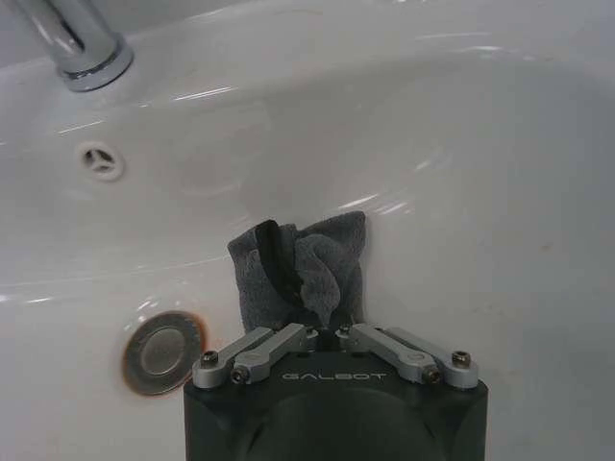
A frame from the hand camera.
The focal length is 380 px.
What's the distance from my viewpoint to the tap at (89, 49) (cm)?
22.3 cm

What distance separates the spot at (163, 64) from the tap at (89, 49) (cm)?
4.3 cm

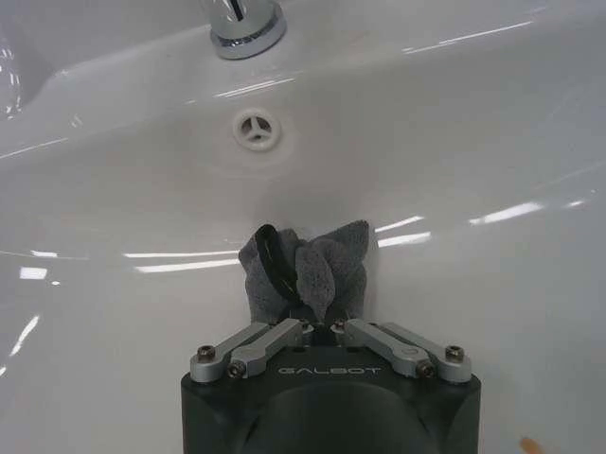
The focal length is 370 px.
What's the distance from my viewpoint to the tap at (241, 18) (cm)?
21.6 cm

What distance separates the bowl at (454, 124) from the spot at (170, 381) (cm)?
24.6 cm

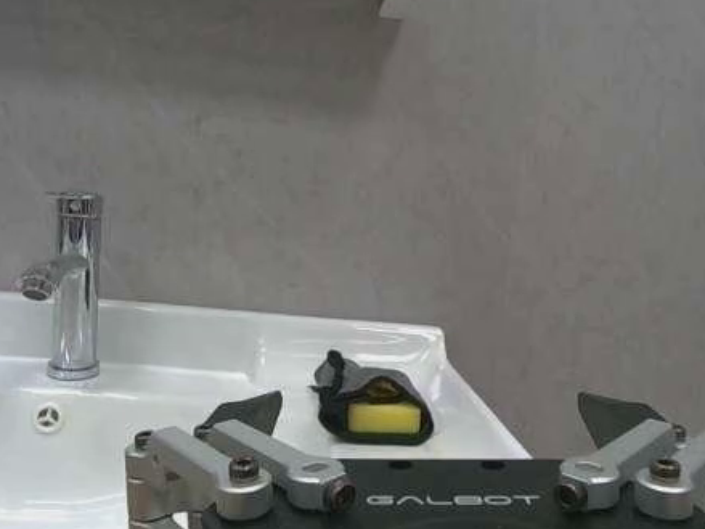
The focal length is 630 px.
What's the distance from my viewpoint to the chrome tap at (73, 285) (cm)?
65.2 cm

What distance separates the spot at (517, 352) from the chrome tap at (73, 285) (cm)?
52.4 cm

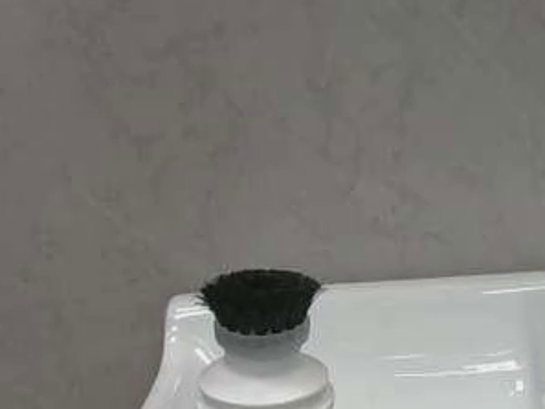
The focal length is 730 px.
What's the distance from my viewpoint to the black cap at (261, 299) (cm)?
18.8 cm

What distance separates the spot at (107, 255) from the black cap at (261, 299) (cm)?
28.7 cm

